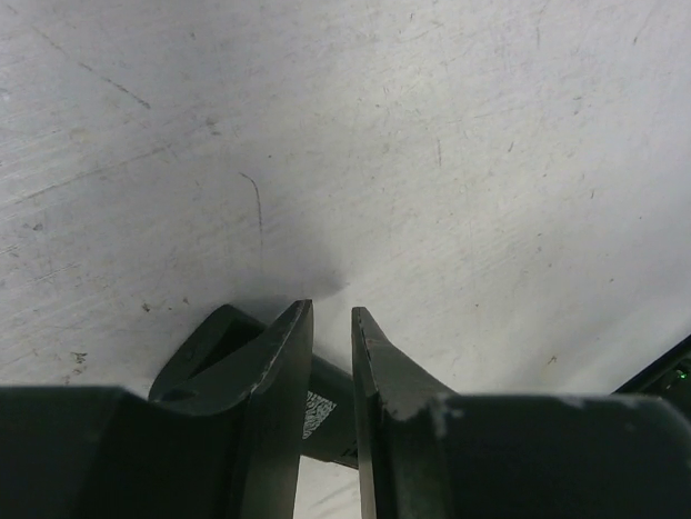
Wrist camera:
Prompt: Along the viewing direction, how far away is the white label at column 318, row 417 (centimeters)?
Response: 16.6cm

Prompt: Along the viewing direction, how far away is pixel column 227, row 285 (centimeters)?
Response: 14.0cm

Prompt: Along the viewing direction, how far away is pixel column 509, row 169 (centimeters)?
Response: 17.7cm

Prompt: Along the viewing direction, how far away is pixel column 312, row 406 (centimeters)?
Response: 16.3cm

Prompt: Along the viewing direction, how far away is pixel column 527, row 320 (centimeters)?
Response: 24.0cm

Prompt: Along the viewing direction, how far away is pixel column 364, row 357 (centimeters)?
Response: 9.7cm

